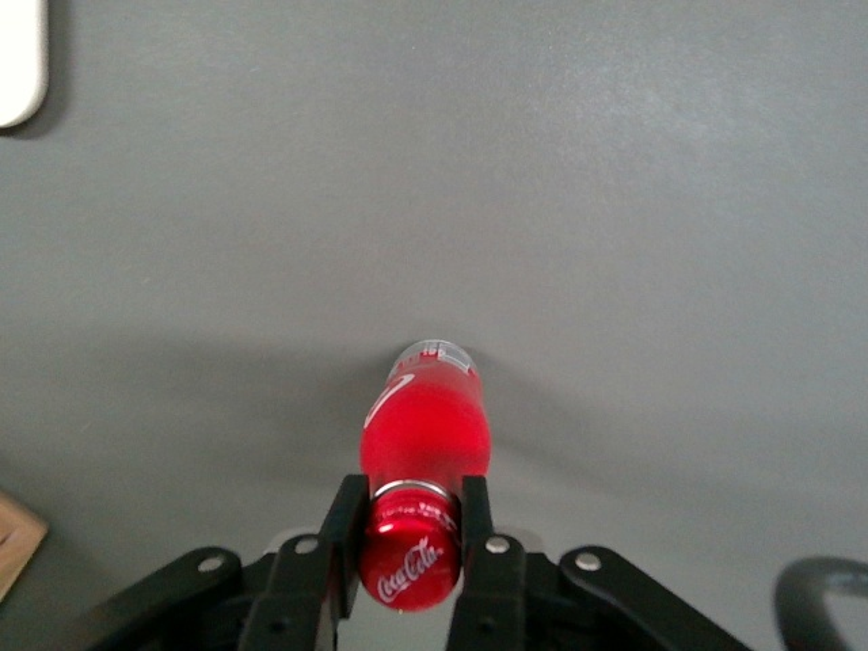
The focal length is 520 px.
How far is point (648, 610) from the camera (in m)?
0.087
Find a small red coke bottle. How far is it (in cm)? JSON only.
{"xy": [426, 440], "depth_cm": 17.1}
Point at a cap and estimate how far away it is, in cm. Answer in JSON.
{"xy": [411, 548], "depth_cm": 12.7}
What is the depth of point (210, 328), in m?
0.331
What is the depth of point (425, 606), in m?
0.129
